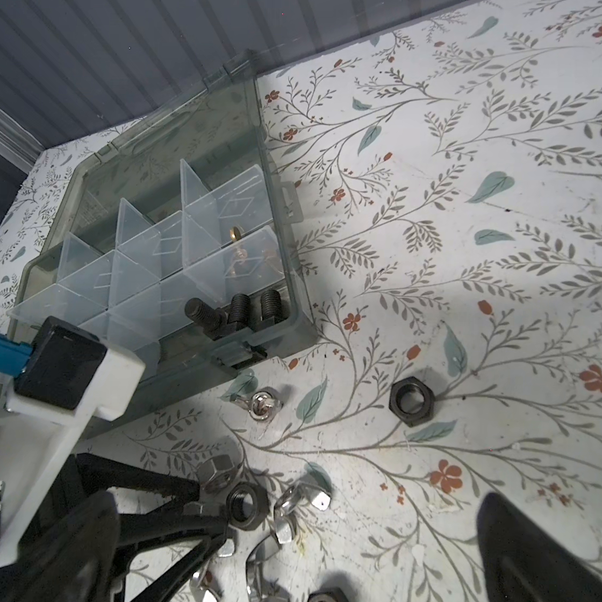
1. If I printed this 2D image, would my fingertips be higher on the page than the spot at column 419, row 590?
yes
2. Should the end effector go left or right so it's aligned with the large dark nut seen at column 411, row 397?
right
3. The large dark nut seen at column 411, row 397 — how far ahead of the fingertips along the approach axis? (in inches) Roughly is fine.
around 4 inches
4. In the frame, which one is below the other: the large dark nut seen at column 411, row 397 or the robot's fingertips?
the robot's fingertips
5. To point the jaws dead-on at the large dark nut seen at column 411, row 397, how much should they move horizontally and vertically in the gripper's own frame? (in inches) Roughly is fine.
3 inches right / 2 inches down
